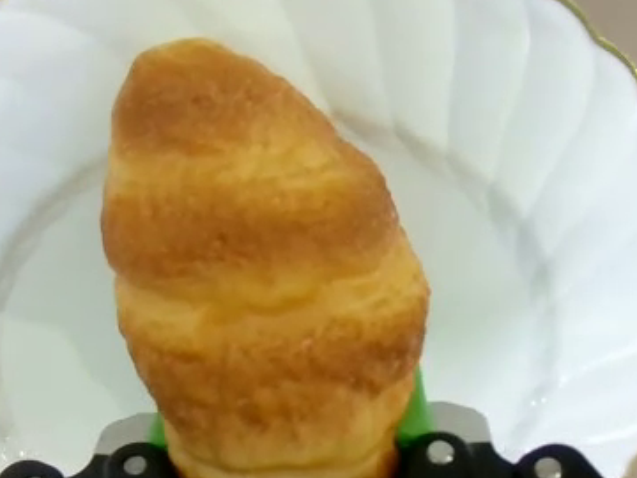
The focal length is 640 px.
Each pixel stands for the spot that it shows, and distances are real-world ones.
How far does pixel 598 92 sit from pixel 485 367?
7.2 centimetres

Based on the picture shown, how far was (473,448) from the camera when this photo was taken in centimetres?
11.2

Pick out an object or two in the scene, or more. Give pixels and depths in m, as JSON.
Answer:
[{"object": "bread", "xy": [259, 328], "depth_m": 0.092}, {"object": "white plate", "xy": [561, 149], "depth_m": 0.126}]

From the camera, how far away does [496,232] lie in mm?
136

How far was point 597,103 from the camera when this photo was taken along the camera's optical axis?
0.120 m

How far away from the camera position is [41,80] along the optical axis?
4.18 inches

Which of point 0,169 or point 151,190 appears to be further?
point 0,169

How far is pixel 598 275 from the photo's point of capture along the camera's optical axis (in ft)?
0.469

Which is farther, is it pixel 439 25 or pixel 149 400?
pixel 149 400

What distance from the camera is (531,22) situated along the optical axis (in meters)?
0.111

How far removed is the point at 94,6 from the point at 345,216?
56 millimetres

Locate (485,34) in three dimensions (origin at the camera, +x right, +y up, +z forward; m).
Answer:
(0.031, 0.038, 0.112)

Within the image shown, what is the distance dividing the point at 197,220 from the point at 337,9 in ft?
0.150

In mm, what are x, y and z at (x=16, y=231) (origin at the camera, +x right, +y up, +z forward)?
(-62, 2, 122)

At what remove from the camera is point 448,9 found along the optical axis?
0.357ft

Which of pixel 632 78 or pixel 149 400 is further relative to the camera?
pixel 149 400

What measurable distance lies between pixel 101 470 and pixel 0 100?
71mm

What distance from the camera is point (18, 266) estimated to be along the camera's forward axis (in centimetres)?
12.6
